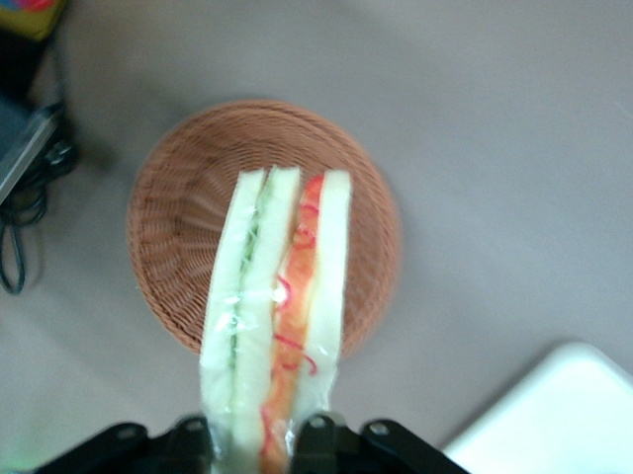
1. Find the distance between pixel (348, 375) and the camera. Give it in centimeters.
47 cm
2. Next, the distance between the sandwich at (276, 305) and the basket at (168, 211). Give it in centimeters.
36 cm
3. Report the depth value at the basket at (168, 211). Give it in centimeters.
44 cm
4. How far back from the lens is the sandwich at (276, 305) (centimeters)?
12 cm
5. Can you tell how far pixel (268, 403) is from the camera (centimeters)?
11 cm
